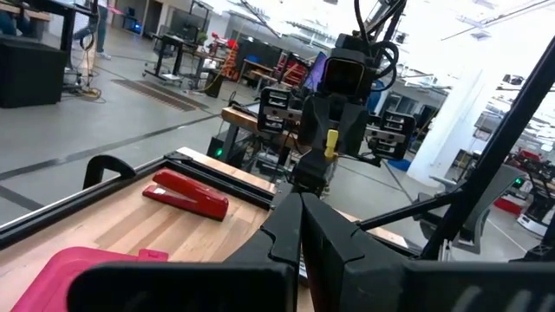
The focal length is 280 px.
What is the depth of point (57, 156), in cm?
214.9
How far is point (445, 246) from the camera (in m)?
0.673
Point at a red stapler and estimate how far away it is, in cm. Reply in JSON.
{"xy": [179, 191], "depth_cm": 60.0}
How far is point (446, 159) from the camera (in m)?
4.805
